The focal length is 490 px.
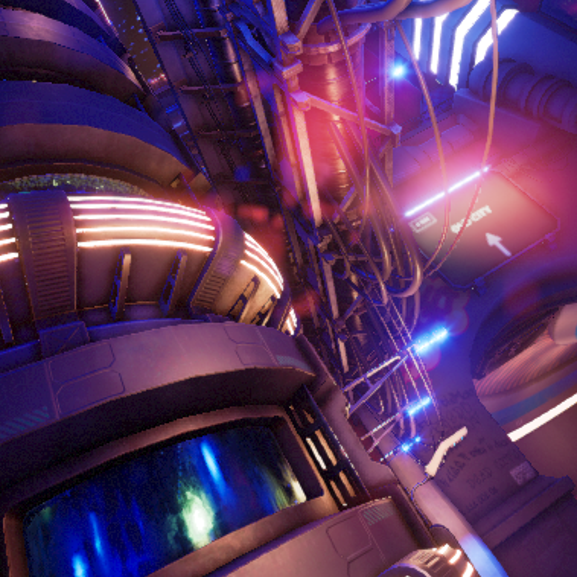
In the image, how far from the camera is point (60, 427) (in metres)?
4.59

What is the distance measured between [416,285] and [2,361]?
7.58 m

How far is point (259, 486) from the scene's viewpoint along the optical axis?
18.7ft

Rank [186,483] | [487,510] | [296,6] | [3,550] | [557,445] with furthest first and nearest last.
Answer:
[557,445] → [487,510] → [296,6] → [186,483] → [3,550]

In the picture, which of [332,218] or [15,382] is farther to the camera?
[332,218]

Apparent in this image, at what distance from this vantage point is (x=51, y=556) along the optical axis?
468 cm

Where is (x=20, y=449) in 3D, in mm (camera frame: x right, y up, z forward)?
(-2340, -1355, 4502)

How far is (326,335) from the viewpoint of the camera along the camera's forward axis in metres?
19.6

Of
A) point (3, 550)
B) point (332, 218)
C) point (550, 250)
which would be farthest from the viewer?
point (550, 250)

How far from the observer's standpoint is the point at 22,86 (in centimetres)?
751

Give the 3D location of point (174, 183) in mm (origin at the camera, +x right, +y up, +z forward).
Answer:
(-2185, 2052, 9058)

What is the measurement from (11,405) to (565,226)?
3066 centimetres

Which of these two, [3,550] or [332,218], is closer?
[3,550]

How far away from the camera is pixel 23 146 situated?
7.10 m

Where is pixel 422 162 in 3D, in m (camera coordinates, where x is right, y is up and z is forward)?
(9.64, 9.29, 34.18)

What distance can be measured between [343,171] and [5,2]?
8.72 m

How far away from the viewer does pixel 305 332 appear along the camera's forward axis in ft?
79.3

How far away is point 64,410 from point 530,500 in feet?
75.1

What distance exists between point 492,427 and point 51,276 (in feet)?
77.2

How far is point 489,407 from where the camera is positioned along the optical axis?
158 ft

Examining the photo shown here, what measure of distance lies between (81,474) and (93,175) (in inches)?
191

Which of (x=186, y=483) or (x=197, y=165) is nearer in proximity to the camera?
(x=186, y=483)

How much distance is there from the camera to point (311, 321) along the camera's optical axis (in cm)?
2117
